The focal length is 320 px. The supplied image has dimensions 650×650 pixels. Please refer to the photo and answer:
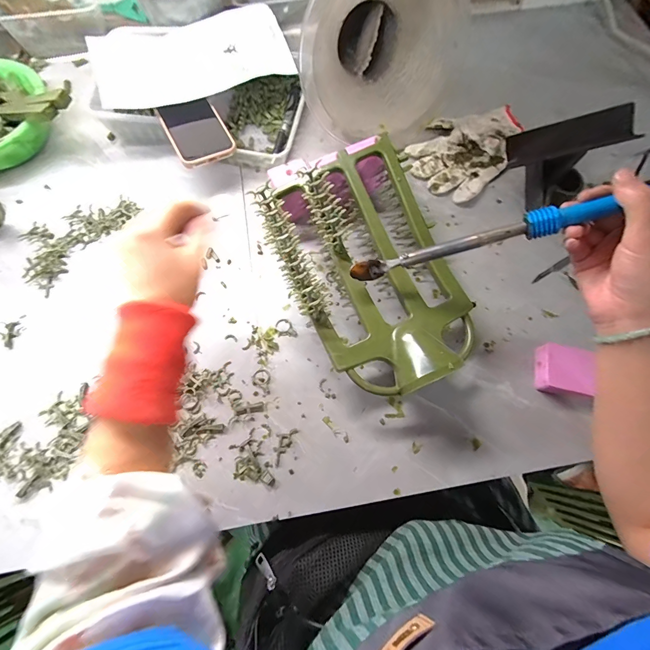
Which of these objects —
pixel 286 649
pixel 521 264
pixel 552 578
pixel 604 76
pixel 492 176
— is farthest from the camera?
pixel 604 76

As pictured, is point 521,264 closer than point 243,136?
Yes

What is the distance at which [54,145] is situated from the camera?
1.745ft

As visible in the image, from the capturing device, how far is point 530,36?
25.59 inches

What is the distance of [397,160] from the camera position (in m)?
0.416

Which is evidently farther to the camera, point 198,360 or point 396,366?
point 198,360

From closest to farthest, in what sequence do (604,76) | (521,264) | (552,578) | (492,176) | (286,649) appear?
(552,578) < (286,649) < (521,264) < (492,176) < (604,76)

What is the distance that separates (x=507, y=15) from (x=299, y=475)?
3.068 ft

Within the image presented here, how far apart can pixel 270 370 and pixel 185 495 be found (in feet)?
0.619

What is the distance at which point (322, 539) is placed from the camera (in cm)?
36.5

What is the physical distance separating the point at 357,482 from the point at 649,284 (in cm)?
32.6

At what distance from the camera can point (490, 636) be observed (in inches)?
6.98

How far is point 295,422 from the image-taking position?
38.4 cm

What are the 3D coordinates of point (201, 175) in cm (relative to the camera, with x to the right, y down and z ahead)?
(-19.7, -24.0, 51.9)

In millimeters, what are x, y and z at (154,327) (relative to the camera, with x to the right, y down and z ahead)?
(-128, 2, 242)

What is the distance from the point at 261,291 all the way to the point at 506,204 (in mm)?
389

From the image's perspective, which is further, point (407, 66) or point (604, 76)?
point (604, 76)

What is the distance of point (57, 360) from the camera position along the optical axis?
41.4 cm

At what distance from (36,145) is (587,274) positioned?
760 mm

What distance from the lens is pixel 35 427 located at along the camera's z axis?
0.383m

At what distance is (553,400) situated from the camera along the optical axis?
15.39 inches

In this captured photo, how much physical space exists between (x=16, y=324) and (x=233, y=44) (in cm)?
53.3

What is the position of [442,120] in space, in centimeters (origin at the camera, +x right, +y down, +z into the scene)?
(19.3, -33.6, 53.2)
